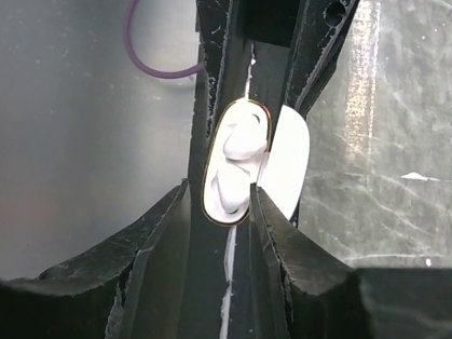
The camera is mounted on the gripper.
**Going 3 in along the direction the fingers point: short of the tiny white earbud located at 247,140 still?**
no

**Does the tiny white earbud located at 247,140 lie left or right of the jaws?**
right

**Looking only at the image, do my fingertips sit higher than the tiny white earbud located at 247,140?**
no

